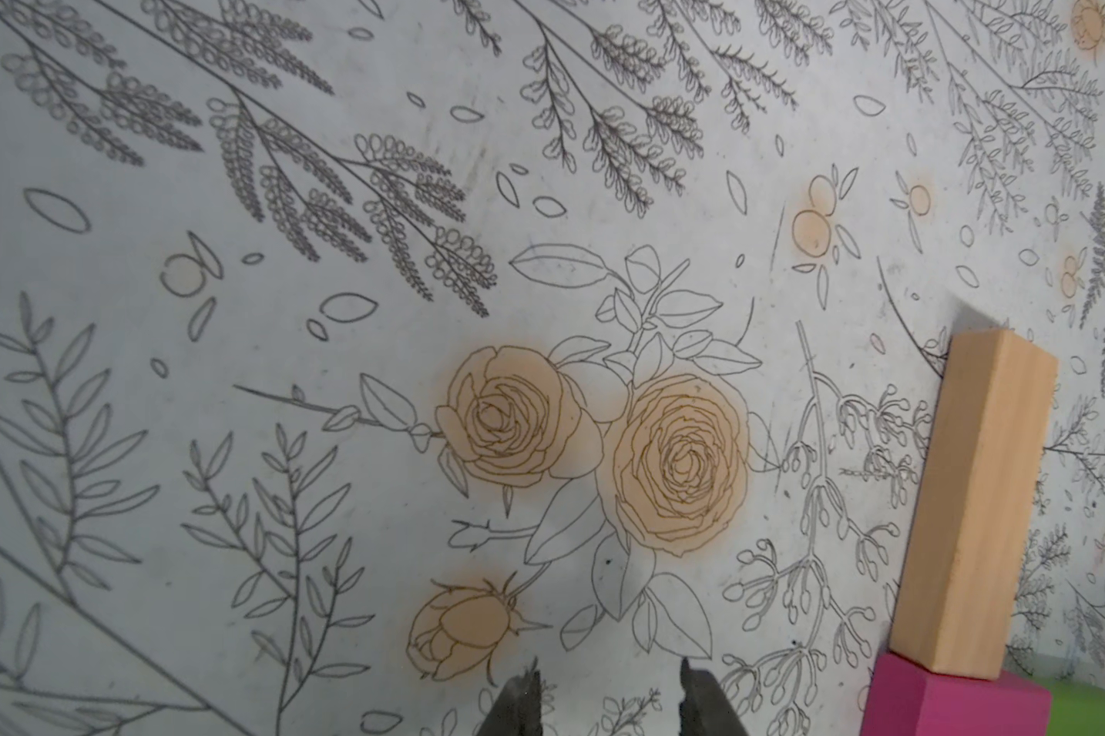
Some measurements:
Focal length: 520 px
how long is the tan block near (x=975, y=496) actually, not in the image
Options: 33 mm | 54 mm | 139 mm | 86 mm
86 mm

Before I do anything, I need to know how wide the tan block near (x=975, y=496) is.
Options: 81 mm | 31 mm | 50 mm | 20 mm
31 mm

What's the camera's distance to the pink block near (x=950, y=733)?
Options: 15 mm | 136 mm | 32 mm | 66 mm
136 mm

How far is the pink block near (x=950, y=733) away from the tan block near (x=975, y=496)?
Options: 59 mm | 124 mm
59 mm

